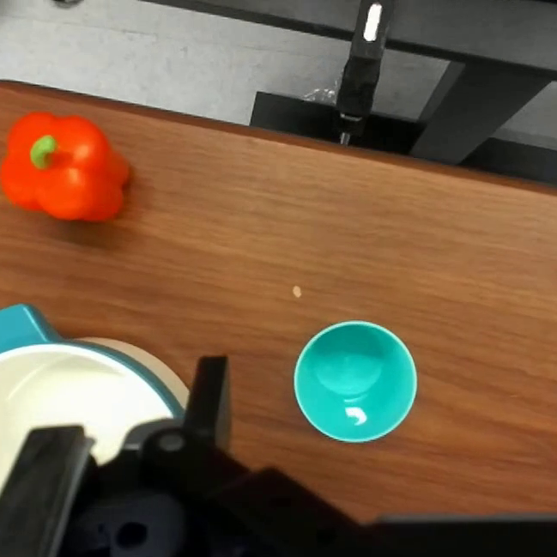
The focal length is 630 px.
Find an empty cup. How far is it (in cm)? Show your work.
Location: (353, 387)
Endpoints: (293, 382), (417, 382)
Apparent size = 417 - 293 = 124 px
True size ≈ 5.8 cm
Depth = focal length · true size / apparent size = 630 · 5.8 / 124 = 29.5 cm
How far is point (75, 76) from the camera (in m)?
1.077
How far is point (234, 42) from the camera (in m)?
1.063
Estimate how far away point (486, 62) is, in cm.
36.5
